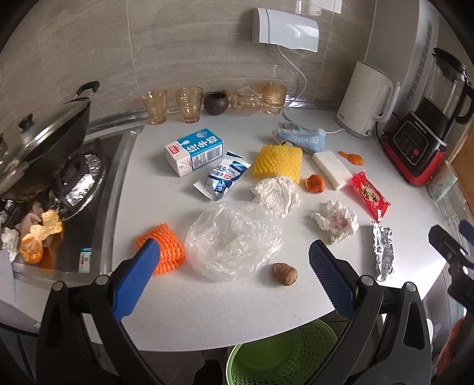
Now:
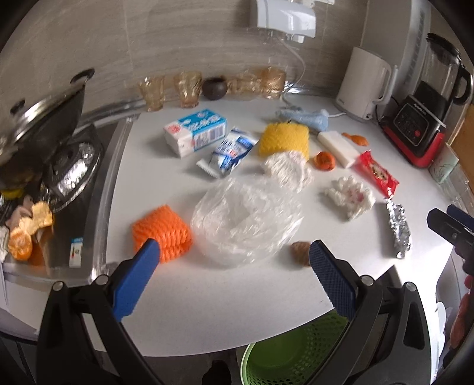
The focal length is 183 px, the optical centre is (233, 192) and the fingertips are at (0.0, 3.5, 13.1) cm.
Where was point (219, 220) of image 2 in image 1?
[210, 240]
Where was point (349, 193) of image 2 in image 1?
[333, 218]
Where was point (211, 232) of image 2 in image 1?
[201, 251]
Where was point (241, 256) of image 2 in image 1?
[225, 274]
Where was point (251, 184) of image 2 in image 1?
[240, 210]
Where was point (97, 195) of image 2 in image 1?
[104, 208]
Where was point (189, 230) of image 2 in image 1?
[183, 249]
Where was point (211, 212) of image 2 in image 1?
[203, 233]
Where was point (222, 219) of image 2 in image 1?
[213, 239]
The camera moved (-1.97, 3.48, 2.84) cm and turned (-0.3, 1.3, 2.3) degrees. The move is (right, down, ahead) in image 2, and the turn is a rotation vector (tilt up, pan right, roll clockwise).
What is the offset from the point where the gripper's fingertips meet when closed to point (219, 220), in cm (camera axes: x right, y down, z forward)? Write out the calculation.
Same point in image 1: (210, 240)
Lens distortion: too large to triangulate
Depth by eye ≈ 21.5 cm
Right of the camera = (x − centre x) × depth / focal length = (219 − 233) × 21.5 / 183 = -1.6 cm
Down from the camera = (y − centre y) × depth / focal length = (220 − 192) × 21.5 / 183 = 3.3 cm
Offset = (right, down, depth) − fingertips = (-1.6, 3.3, 21.5) − (0.0, 3.5, 13.1) = (-1.6, -0.2, 8.4) cm
Between the fingers? no
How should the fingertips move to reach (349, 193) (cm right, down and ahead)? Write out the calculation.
Same point in image 1: (333, 218)
Lens distortion: too large to triangulate
Depth by eye ≈ 25.0 cm
Right of the camera ≈ 18.5 cm
Down from the camera ≈ 0.2 cm
Offset = (right, down, depth) − fingertips = (18.5, 0.2, 25.0) − (0.0, 3.5, 13.1) = (18.5, -3.3, 11.9) cm
Between the fingers? no
